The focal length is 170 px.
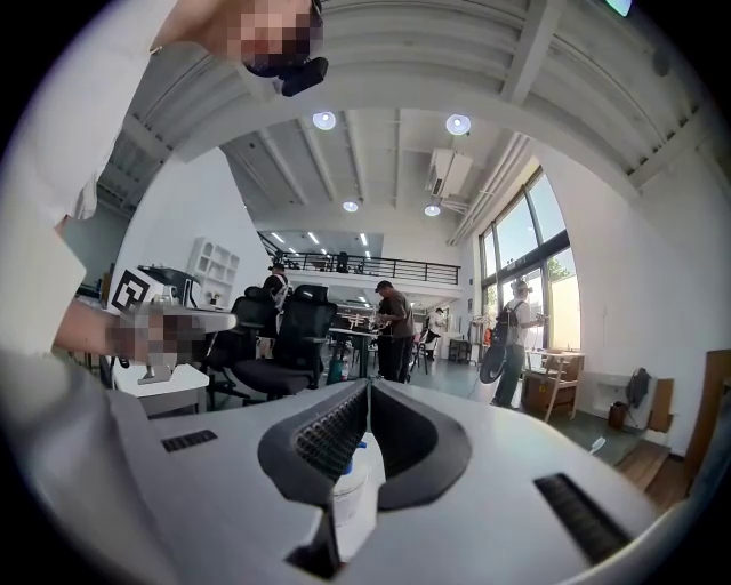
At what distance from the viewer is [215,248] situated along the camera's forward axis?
2734 mm

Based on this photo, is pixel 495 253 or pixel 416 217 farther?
pixel 416 217

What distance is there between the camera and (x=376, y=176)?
5.719 meters

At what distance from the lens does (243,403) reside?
1.152 m

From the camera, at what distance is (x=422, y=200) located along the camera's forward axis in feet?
21.087

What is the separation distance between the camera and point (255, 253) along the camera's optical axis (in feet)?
12.895

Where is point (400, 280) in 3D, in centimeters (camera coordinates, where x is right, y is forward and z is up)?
(110.9, 631.4, 58.1)

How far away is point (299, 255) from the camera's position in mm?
7859

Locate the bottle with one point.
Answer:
(352, 486)

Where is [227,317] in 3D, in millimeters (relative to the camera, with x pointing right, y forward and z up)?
(-212, 215, -31)

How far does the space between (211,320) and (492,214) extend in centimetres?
617.9

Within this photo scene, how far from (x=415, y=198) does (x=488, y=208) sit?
300.6cm

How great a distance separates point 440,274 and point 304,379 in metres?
6.541

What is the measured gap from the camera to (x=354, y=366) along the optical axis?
338.9 centimetres

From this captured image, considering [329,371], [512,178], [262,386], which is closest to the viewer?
[262,386]

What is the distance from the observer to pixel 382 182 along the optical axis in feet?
19.533

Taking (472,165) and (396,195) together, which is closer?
(472,165)

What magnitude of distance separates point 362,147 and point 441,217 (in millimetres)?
4253
